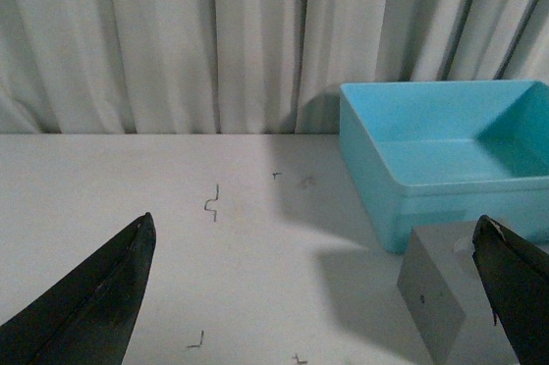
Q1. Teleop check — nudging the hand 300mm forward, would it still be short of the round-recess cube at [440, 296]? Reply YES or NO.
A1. NO

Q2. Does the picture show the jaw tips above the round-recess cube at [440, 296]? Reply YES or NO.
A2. YES

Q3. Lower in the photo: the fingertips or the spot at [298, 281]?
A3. the spot at [298, 281]

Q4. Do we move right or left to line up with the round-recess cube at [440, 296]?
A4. right

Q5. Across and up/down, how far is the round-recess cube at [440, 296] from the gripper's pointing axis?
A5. right 128mm / down 198mm

